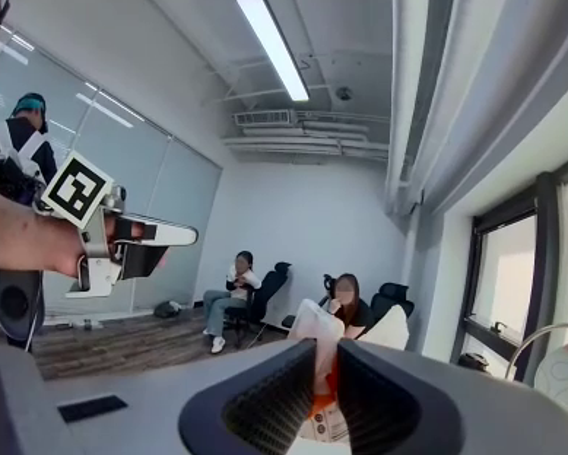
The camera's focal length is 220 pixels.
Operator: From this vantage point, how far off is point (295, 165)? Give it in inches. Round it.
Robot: 134 in
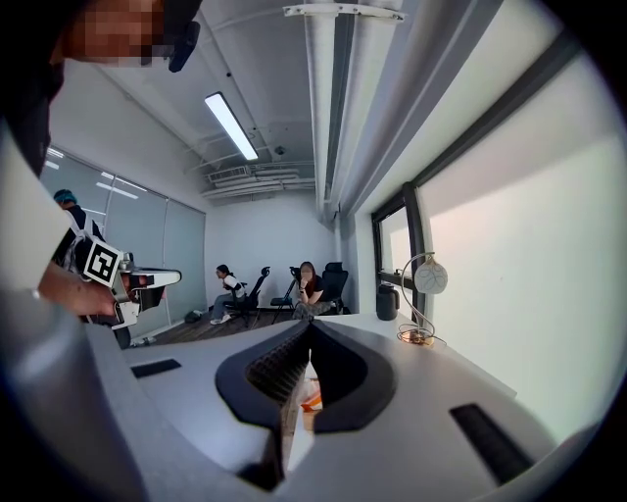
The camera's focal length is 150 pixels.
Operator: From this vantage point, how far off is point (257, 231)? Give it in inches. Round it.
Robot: 125 in
